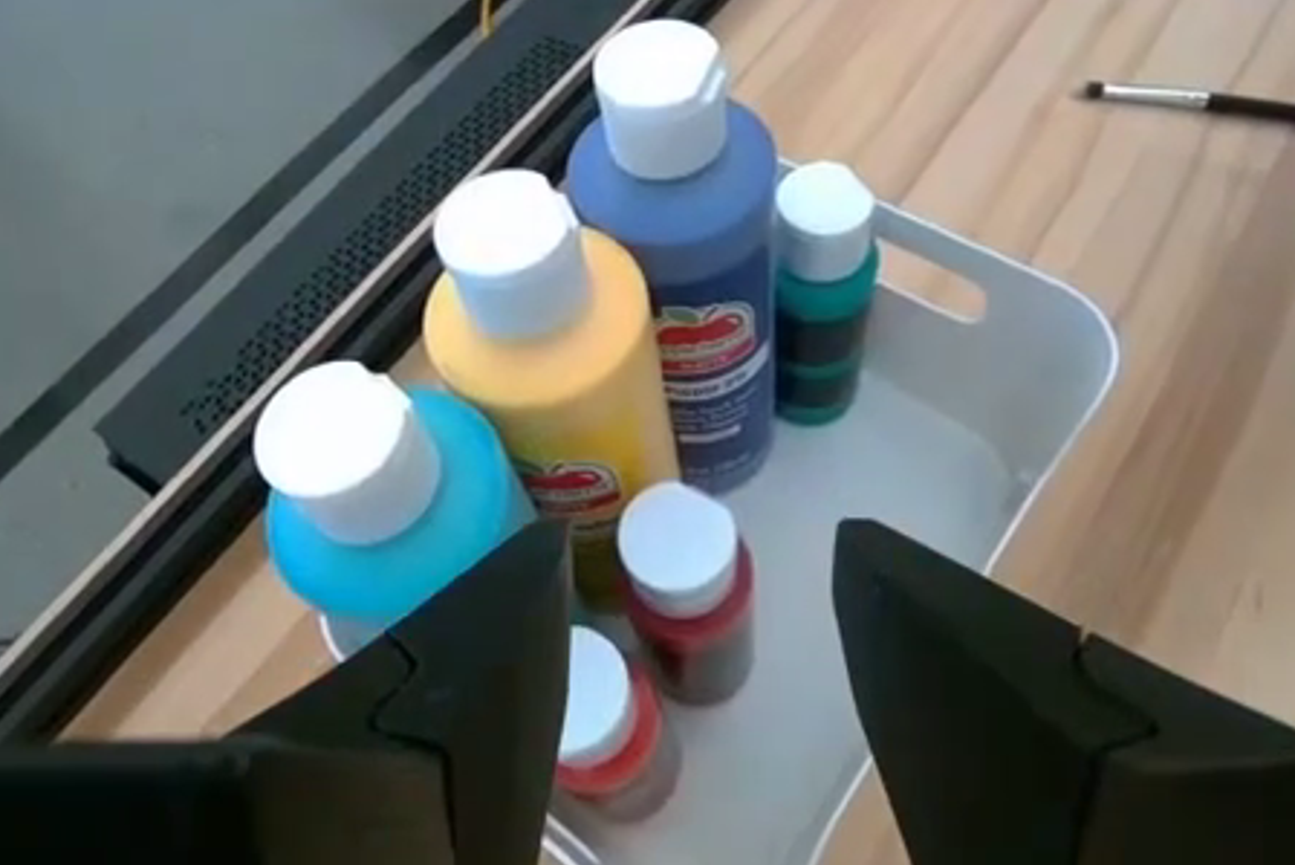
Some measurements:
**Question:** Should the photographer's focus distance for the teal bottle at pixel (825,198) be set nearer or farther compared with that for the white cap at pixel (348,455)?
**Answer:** farther

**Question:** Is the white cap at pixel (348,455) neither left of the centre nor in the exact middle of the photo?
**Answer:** no

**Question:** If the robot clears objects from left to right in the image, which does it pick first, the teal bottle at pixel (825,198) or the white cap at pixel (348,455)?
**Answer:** the white cap

